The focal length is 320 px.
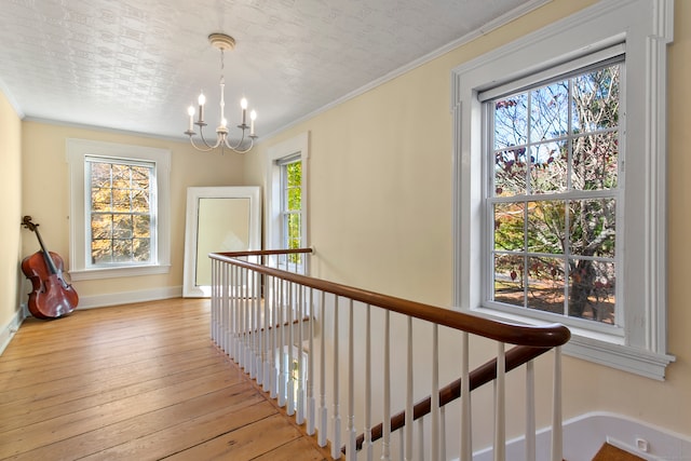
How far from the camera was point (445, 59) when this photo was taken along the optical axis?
7.44 feet

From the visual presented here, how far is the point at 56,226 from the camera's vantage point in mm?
3904

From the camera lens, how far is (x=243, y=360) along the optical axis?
2.45m

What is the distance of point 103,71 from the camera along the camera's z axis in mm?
2561

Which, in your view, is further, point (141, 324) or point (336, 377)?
point (141, 324)

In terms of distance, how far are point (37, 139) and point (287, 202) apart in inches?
116

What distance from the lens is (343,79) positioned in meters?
2.76

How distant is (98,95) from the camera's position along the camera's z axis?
3.06 m

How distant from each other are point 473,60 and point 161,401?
2.94 meters

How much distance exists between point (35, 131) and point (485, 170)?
15.9 ft

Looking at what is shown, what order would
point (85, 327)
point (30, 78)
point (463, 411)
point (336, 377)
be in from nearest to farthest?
point (463, 411), point (336, 377), point (30, 78), point (85, 327)

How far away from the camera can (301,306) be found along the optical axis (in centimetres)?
183

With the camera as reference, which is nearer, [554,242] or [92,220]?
[554,242]

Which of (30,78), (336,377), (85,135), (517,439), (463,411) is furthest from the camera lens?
(85,135)

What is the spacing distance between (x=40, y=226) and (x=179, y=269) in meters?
1.62

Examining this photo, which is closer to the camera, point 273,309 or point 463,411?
point 463,411

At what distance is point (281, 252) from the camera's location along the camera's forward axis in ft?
11.4

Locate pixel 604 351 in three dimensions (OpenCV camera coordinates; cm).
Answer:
(125, 58, 156)

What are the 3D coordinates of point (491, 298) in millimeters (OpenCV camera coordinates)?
(975, 453, 2158)

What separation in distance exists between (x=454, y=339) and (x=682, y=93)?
170 centimetres

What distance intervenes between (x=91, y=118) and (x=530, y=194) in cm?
457

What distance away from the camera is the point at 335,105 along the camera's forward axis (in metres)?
3.28

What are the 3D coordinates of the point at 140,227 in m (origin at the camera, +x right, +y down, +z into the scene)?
(-2.85, -0.05, 4.50)
